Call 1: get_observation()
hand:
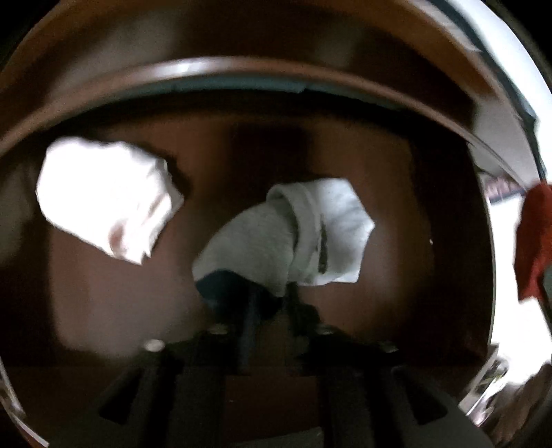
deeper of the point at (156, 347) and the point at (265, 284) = The point at (265, 284).
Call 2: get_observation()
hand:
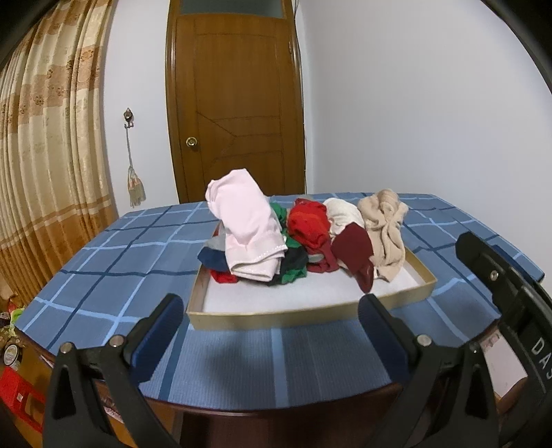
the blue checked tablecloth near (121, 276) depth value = 12.0 in.
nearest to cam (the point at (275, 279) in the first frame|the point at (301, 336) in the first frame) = The point at (301, 336) in the first frame.
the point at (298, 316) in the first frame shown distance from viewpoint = 3.5 in.
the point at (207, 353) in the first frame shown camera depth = 2.4 in.
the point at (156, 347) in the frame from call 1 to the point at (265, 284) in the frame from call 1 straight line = 2.3 in.
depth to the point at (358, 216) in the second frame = 13.1 in.
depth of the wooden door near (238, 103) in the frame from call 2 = 44.6 in.
